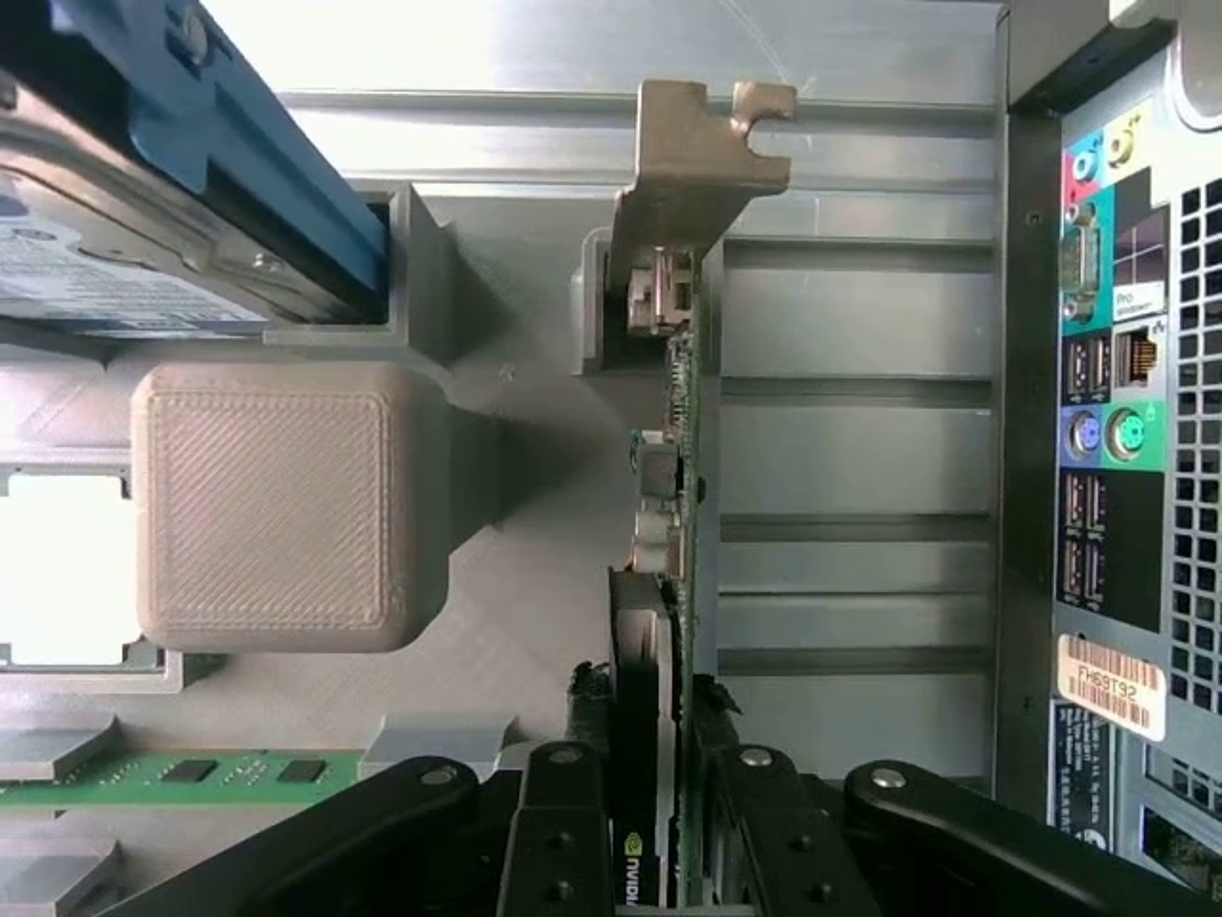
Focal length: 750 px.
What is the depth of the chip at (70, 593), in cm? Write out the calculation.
True size ≈ 5.0 cm
Edge pixels: (70, 476), (70, 665)
Apparent size = 665 - 476 = 189 px
Distance = focal length × true size / apparent size = 750 × 5.0 / 189 = 19.8 cm
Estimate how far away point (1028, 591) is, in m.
0.207
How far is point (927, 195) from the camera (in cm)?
22.0
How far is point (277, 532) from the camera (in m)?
0.072
